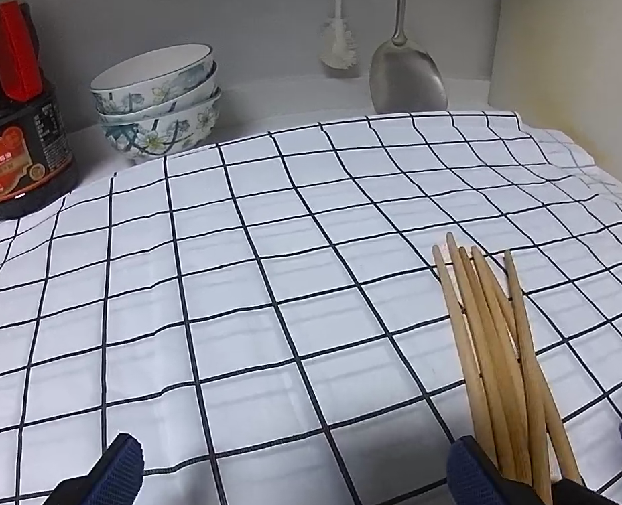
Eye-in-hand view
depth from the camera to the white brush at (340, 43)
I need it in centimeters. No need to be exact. The camera sees the white brush at (340, 43) at a depth of 44 cm.
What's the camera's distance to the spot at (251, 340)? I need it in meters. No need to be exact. Seen from the camera, the spot at (251, 340) lies at a depth of 0.20 m.
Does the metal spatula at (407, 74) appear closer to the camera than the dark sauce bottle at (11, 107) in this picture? No.
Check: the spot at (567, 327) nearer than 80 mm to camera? No.
